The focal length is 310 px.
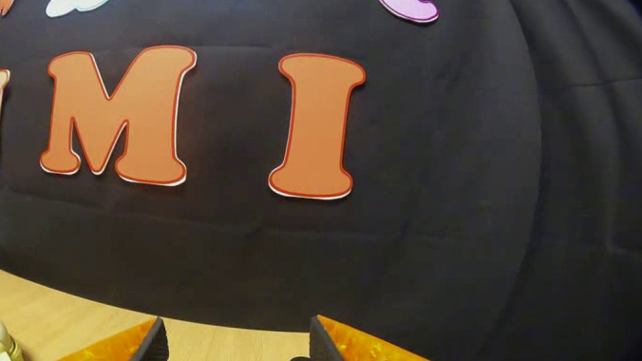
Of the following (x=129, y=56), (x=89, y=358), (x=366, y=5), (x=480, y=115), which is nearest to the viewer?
(x=89, y=358)

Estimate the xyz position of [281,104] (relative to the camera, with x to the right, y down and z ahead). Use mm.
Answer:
(-69, -161, 556)

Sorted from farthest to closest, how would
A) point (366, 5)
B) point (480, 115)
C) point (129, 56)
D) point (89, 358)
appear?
point (480, 115) → point (366, 5) → point (129, 56) → point (89, 358)

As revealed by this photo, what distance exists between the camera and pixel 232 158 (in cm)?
55.4

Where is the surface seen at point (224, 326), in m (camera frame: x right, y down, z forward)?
(-0.210, 0.398, 0.629)

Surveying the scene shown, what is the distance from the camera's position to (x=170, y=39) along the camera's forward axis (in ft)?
1.66

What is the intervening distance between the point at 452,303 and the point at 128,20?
3.526 feet

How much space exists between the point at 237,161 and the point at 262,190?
0.254 ft

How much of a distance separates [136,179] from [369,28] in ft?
1.96

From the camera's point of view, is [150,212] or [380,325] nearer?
[150,212]

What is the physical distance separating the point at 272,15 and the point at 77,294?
2.948ft

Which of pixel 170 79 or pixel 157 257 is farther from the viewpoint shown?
pixel 157 257

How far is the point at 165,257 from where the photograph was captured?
56.8 centimetres

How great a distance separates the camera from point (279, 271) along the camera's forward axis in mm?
611

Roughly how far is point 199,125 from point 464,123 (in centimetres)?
55.8

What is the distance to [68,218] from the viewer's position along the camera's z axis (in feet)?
1.67

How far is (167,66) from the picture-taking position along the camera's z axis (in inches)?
19.94

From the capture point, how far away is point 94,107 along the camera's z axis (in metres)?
0.48

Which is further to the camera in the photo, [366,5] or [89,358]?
[366,5]

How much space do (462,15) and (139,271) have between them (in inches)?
40.70

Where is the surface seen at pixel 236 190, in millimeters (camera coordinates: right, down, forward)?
(-159, 21, 565)

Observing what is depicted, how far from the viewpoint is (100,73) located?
1.583ft

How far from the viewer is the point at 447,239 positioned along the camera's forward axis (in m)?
0.65
